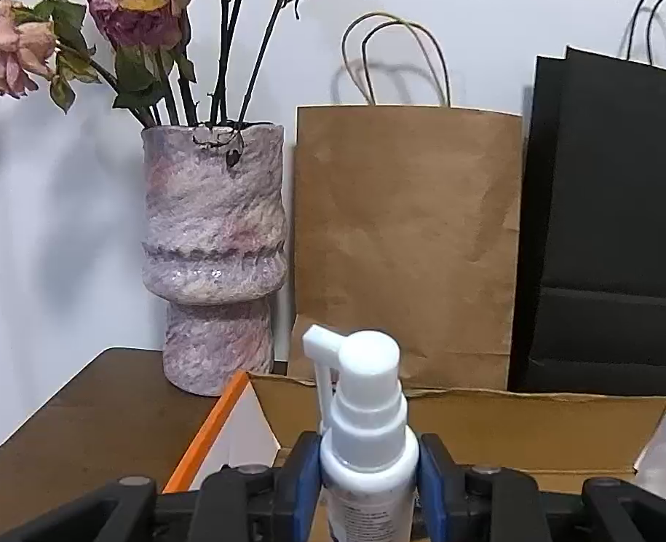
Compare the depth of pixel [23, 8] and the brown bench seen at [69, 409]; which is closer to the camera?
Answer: pixel [23, 8]
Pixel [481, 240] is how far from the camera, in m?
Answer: 0.460 meters
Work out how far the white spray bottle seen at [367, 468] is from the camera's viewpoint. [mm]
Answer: 122 millimeters
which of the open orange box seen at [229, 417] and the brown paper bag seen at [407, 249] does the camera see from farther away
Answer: the brown paper bag
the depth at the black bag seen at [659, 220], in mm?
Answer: 395 millimeters
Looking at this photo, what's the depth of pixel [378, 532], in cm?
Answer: 13.2 centimeters
